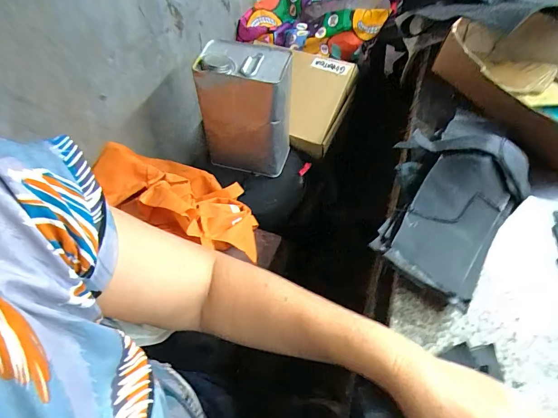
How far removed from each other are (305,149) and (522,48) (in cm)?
42.8

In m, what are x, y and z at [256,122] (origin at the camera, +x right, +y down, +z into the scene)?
(-0.040, -0.156, 0.641)

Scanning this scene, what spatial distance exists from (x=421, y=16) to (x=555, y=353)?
665 millimetres

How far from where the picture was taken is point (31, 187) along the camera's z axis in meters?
0.213

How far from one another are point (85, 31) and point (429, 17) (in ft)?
2.037

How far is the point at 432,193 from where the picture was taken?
0.395m

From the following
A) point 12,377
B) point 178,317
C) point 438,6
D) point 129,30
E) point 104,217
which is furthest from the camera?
point 438,6

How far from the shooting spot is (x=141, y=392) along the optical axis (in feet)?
0.872

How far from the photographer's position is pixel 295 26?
92.8 centimetres

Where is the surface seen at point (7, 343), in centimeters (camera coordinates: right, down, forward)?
(-14.0, 7.0, 18.4)

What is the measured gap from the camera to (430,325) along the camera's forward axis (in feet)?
1.142

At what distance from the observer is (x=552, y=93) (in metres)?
0.518

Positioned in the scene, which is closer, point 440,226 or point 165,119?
point 440,226

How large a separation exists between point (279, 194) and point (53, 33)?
44.8 centimetres

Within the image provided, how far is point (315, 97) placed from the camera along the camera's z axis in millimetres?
884

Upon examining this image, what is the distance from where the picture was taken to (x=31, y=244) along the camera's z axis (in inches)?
8.20

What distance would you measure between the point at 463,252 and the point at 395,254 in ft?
0.220

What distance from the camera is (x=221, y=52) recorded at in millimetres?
644

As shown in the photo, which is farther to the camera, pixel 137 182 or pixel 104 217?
pixel 137 182

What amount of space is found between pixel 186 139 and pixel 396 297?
24.70 inches

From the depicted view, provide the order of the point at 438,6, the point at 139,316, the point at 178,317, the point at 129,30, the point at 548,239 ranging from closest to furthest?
the point at 139,316
the point at 178,317
the point at 548,239
the point at 129,30
the point at 438,6

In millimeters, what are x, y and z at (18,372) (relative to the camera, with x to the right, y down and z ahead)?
(-137, 86, 187)

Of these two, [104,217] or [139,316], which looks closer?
[104,217]
